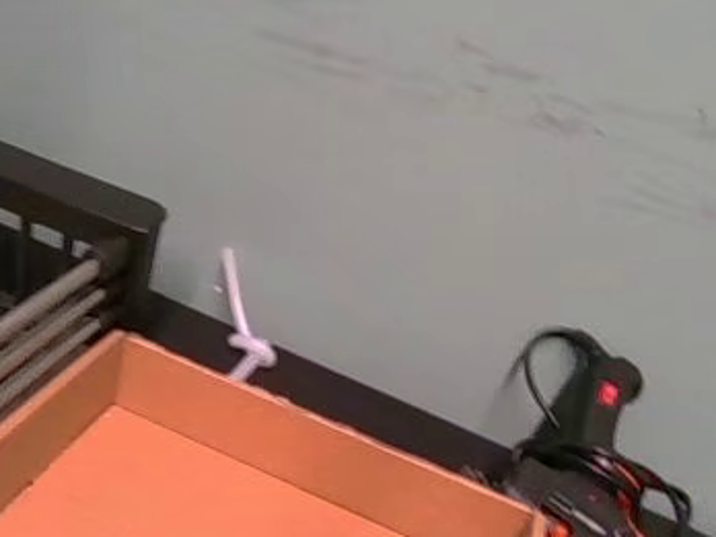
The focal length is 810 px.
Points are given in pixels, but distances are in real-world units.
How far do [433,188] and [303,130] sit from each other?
73 mm

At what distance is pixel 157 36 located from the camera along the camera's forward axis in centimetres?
42.6

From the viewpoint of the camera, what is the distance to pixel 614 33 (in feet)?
1.20

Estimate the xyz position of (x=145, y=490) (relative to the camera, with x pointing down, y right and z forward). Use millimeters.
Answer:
(94, -90, 332)

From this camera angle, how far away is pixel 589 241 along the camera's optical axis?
40.0 centimetres

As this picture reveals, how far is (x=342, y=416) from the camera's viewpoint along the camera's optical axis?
0.42 metres

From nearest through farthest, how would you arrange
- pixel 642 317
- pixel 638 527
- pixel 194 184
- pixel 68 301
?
pixel 68 301 → pixel 638 527 → pixel 642 317 → pixel 194 184

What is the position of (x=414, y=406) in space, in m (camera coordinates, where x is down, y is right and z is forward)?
(0.078, 0.032, 0.457)

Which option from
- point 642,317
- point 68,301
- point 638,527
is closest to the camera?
point 68,301

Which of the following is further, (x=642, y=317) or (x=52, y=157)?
(x=52, y=157)

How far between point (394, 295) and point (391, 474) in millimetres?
117

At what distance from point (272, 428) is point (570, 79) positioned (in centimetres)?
20.6

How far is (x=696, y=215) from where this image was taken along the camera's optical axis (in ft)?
1.25

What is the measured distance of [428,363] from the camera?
44.6 cm

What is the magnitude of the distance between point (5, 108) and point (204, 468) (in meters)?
0.26

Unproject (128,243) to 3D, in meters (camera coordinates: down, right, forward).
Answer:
(-0.011, -0.100, 0.348)

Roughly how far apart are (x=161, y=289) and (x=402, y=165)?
0.550ft

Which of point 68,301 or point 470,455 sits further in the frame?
point 470,455

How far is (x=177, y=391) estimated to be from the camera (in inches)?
14.26

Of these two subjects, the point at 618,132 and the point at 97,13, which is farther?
the point at 97,13

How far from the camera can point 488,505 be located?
13.38 inches

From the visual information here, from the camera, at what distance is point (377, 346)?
45.1cm

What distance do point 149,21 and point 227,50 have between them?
0.05 meters
